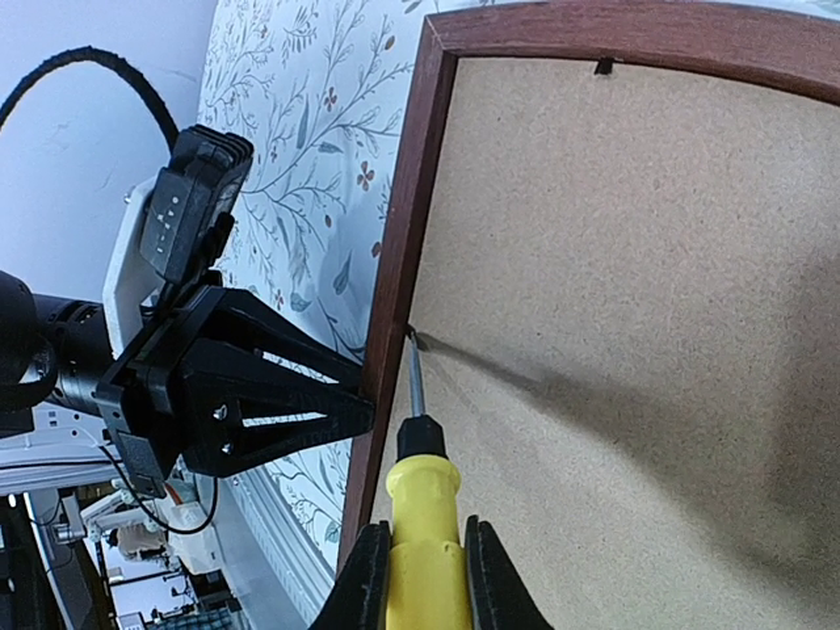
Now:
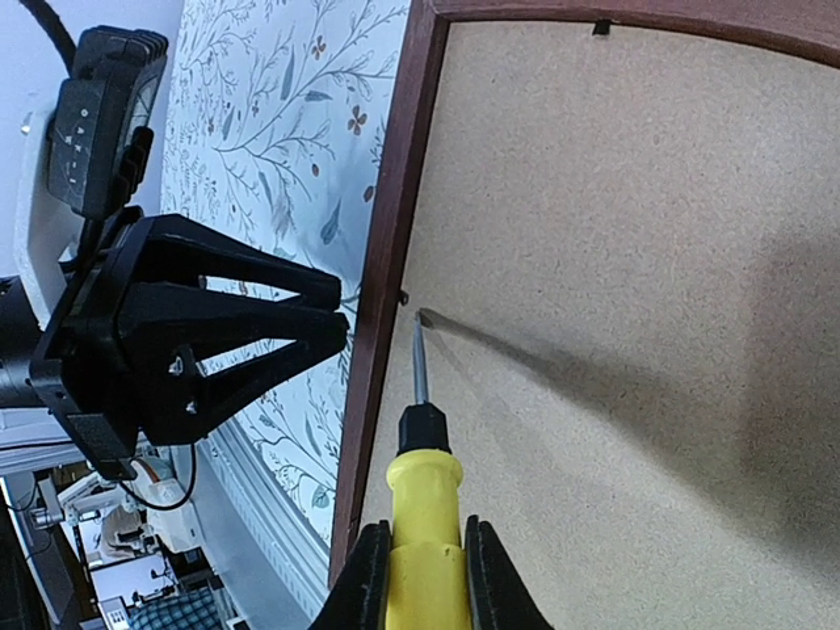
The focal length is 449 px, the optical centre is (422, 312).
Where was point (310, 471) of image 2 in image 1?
[323, 507]
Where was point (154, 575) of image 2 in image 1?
[174, 593]
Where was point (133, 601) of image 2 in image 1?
[151, 618]
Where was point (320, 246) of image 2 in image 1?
[333, 295]
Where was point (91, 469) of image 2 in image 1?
[116, 488]
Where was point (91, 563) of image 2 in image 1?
[111, 578]
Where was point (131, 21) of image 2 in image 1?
[158, 56]
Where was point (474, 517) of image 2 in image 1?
on the gripper
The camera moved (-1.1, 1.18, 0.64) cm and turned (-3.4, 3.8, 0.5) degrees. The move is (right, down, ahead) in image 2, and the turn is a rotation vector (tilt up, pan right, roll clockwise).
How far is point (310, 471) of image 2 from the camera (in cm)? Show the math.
Same point in image 1: (323, 507)
Lens distortion: too large to triangulate
Depth by eye ≈ 27.5 cm
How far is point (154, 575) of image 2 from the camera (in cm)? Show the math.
Same point in image 1: (174, 593)
Lens distortion: too large to triangulate
Depth by eye ≈ 293.6 cm
